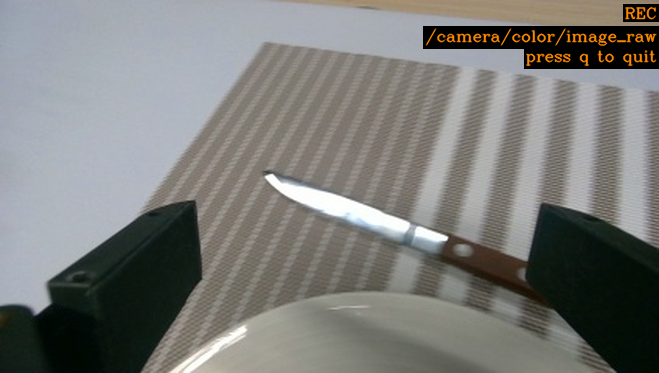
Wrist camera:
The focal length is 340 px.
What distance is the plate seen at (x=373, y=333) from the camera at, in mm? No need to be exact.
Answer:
134
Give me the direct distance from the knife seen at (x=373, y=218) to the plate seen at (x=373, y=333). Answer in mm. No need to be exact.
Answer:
58
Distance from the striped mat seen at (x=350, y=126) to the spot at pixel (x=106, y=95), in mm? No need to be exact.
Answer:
203
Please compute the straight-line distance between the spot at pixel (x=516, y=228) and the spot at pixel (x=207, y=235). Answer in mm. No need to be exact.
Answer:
159
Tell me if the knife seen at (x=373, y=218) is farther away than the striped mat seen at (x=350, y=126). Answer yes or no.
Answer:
No.
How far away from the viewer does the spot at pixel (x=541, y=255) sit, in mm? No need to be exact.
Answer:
88
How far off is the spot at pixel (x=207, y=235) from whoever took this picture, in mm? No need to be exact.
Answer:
186
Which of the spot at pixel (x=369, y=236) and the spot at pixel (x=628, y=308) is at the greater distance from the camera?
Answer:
spot at pixel (x=369, y=236)
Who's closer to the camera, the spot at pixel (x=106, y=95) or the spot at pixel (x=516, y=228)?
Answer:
spot at pixel (x=516, y=228)
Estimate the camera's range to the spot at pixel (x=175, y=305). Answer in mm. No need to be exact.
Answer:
77
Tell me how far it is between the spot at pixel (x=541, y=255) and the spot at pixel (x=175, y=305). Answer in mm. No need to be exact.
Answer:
92
